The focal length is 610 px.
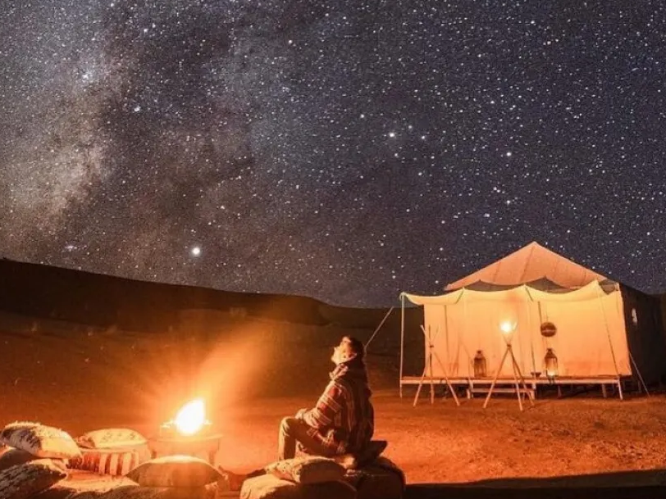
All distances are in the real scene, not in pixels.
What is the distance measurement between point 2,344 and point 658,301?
20.8 m

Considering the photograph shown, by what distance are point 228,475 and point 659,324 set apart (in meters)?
16.7

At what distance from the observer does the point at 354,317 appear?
42534mm

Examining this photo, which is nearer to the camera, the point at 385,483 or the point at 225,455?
the point at 385,483

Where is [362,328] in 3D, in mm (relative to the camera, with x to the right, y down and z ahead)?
(1824, 4967, 37835)

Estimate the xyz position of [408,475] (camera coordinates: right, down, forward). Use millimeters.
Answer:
(854, 2545, 6808)

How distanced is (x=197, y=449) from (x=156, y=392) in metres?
13.0

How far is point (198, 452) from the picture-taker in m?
5.64

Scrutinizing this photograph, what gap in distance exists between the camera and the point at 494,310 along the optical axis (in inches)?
624

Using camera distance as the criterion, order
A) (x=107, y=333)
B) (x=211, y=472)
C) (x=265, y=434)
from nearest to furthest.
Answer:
(x=211, y=472) → (x=265, y=434) → (x=107, y=333)

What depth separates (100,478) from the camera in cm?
610

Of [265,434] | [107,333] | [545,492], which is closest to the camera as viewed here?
[545,492]

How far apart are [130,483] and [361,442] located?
197 cm

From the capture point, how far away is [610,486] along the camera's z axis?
227 inches

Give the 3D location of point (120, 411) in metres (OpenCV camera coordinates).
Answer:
(-4.81, 3.68, 13.92)

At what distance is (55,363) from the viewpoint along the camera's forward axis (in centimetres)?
1907

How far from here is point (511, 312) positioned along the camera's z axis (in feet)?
51.9

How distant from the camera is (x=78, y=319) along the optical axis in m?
27.3

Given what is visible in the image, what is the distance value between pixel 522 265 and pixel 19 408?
40.1ft

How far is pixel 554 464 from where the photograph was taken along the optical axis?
7018mm

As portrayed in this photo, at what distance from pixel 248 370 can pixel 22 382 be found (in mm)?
8171

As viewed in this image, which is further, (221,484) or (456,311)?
(456,311)

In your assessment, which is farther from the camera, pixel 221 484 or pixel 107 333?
pixel 107 333
